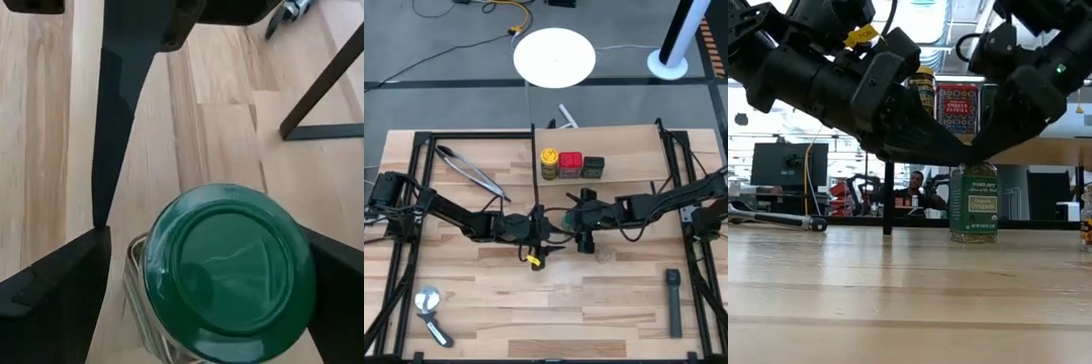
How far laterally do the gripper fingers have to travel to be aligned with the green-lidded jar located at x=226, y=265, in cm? 0.4 right
